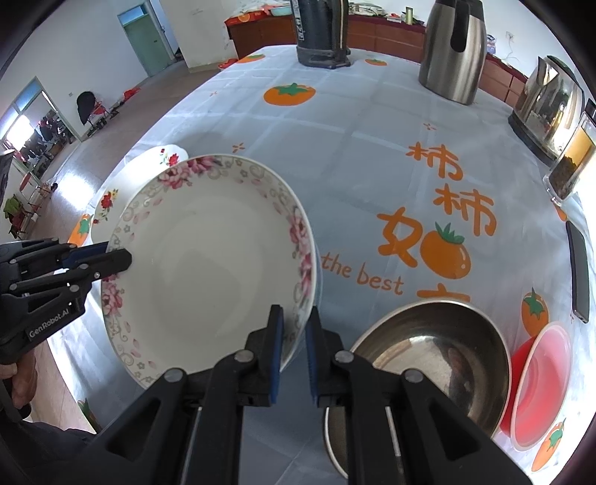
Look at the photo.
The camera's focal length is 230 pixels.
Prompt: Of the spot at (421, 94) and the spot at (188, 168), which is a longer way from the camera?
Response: the spot at (421, 94)

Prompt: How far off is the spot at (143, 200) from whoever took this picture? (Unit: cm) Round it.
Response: 16cm

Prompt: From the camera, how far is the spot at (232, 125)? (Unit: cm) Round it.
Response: 30cm

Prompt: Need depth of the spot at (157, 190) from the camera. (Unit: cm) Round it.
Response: 16cm

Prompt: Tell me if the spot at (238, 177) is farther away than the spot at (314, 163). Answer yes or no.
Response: no

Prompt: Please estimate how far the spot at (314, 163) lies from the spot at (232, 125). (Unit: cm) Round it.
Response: 16cm

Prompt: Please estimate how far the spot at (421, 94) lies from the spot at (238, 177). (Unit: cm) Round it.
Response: 39cm

